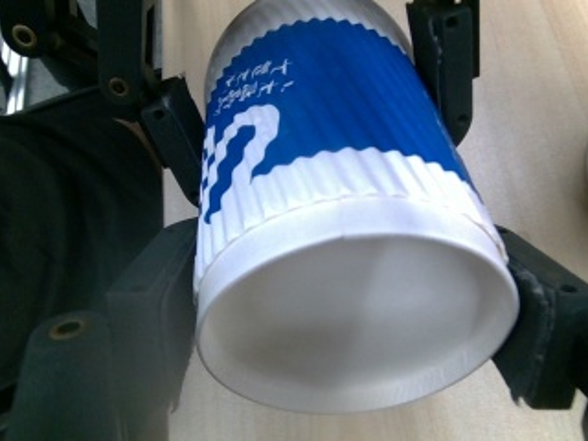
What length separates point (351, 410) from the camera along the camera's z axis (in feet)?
0.277

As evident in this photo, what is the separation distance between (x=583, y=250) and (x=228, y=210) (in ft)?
0.494

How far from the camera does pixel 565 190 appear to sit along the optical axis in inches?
6.30

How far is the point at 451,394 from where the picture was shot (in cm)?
14.5

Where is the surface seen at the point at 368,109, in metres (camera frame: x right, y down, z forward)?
(0.013, -0.019, 0.068)

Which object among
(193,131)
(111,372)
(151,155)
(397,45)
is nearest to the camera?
(111,372)

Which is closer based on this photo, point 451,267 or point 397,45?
point 451,267

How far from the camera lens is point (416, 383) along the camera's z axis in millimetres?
83

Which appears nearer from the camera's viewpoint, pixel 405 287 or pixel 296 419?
pixel 405 287

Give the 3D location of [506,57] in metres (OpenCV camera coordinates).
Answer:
(0.097, -0.075, 0.182)

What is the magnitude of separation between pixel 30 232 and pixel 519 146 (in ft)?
0.841

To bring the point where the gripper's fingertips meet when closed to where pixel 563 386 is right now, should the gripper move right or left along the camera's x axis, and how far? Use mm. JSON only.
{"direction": "right", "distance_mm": 39}

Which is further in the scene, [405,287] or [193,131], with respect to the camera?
[193,131]

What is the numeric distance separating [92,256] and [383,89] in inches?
8.57

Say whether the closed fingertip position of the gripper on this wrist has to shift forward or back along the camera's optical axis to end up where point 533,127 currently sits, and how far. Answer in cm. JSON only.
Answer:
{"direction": "forward", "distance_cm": 5.7}

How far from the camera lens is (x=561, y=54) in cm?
17.8

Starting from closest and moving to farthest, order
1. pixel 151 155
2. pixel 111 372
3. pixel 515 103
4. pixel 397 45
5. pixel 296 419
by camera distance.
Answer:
pixel 111 372 < pixel 397 45 < pixel 296 419 < pixel 515 103 < pixel 151 155

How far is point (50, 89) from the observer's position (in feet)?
3.511

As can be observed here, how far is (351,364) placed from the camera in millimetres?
79

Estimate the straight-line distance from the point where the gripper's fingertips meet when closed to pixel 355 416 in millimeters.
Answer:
76

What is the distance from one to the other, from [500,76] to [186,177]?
0.491ft

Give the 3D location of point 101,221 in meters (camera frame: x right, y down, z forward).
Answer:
(-0.120, 0.001, 0.250)

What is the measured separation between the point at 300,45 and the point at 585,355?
0.075m

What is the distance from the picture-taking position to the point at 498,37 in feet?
0.609

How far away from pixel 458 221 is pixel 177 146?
7.8 cm

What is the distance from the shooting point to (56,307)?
0.699 feet

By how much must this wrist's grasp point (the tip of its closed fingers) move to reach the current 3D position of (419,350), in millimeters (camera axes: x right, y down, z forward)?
(15, 19, -34)
